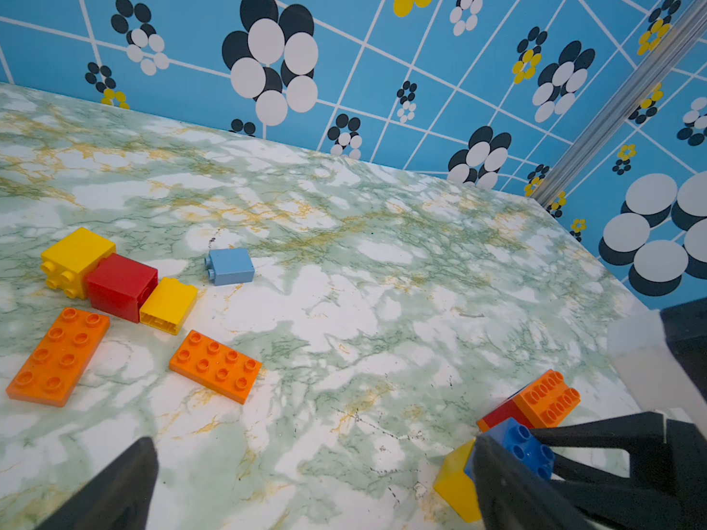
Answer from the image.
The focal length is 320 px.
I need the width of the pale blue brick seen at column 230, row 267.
4.5 cm.
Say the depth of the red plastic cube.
24.9 cm.
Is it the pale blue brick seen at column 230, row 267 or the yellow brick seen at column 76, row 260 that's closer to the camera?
The yellow brick.
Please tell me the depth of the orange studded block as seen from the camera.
27.6 cm.
